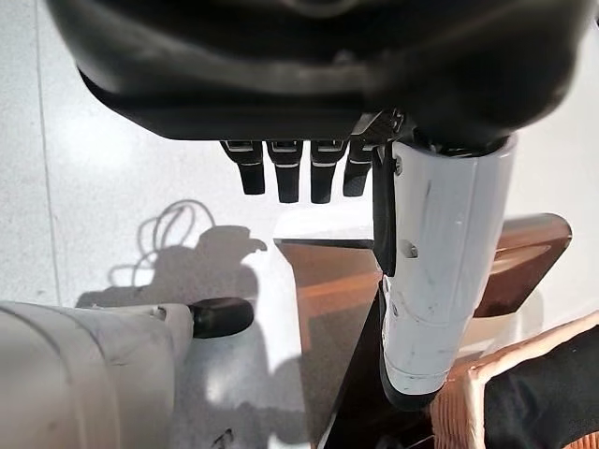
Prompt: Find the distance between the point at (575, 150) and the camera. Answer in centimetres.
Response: 101.7

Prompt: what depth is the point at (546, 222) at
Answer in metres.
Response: 0.353

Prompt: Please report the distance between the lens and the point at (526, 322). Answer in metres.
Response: 0.780

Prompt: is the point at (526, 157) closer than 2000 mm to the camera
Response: yes

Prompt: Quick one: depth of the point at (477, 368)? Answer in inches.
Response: 8.2

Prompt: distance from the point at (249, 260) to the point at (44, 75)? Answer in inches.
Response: 19.1

